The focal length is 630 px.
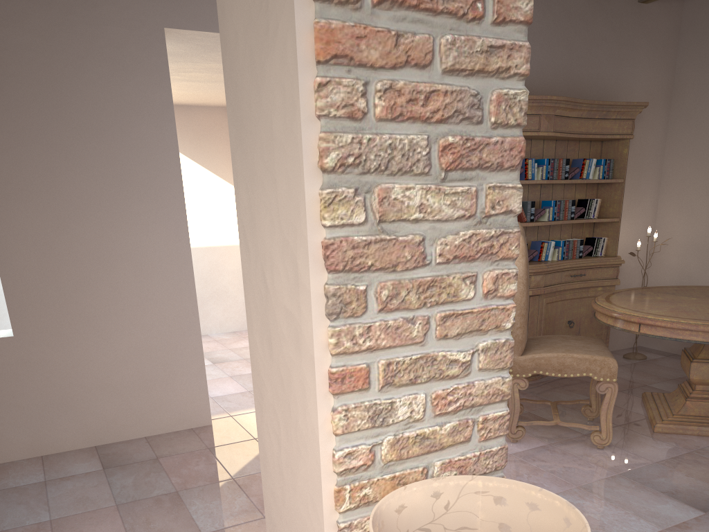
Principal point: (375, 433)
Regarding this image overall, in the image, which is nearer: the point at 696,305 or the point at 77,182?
the point at 77,182

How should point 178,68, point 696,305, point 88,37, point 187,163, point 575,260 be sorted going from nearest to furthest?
1. point 88,37
2. point 696,305
3. point 178,68
4. point 575,260
5. point 187,163

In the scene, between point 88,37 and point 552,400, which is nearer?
point 88,37

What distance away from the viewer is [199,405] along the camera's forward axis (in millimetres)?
4038

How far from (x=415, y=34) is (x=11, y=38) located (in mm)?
2996

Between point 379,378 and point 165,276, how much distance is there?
9.61 feet

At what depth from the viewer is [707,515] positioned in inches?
111

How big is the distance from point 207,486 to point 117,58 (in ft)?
7.46

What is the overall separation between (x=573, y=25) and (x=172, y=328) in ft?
11.8

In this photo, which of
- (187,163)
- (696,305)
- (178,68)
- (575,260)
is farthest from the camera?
(187,163)

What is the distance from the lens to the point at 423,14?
3.36 feet

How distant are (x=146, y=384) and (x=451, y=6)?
127 inches

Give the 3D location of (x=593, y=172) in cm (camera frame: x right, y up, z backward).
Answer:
(165, 198, -476)

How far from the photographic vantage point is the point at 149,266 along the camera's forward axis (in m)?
3.64

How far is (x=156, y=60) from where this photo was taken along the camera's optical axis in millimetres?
3355

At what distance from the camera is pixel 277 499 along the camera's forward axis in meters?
1.49

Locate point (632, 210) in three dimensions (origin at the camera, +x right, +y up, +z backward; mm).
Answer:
(2193, 1903, -5362)

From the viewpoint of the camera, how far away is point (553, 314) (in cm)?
491

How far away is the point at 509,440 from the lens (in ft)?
12.2

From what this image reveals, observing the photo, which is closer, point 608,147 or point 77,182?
point 77,182

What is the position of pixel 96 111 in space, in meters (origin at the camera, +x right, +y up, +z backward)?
(-1.46, 1.69, -3.29)

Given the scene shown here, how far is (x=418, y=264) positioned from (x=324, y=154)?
26 centimetres

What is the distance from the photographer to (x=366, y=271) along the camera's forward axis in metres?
1.11
